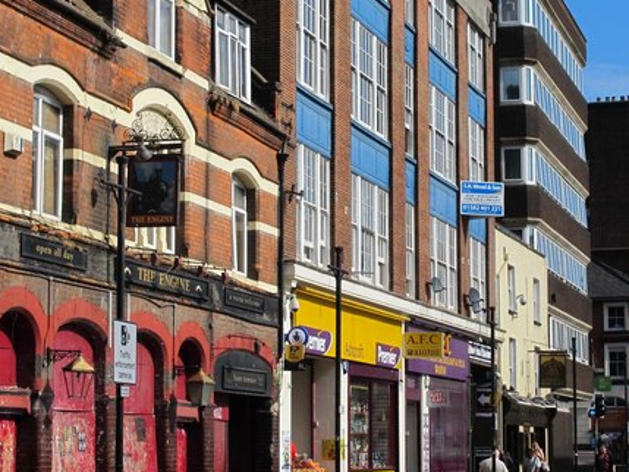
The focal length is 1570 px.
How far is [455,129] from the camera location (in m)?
48.9

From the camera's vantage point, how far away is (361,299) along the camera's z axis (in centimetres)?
3752

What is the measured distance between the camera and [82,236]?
23783 millimetres

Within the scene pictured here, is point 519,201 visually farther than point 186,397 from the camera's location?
Yes

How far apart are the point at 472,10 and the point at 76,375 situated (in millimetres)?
30642

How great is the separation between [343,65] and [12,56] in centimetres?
1640

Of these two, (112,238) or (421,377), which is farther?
(421,377)

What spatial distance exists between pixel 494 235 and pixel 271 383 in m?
23.4

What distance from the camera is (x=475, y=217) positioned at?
165 feet

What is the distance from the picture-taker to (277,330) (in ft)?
104

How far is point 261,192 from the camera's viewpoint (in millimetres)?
31303

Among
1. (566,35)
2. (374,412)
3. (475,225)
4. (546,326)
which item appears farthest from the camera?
(566,35)

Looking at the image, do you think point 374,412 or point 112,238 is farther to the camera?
point 374,412

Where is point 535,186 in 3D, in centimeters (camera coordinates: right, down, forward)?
(942, -209, 6682)

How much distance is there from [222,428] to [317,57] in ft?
33.2

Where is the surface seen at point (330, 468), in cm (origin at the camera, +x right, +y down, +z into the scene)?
(37, 528, 3563)

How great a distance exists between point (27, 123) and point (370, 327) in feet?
57.3

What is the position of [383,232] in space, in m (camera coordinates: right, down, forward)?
(1.79, -0.10, 40.88)

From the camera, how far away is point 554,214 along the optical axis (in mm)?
69876

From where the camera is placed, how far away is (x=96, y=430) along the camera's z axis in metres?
24.4

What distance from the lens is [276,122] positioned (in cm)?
3239

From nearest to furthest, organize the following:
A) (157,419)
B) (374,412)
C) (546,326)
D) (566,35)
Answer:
1. (157,419)
2. (374,412)
3. (546,326)
4. (566,35)

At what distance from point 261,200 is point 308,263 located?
111 inches
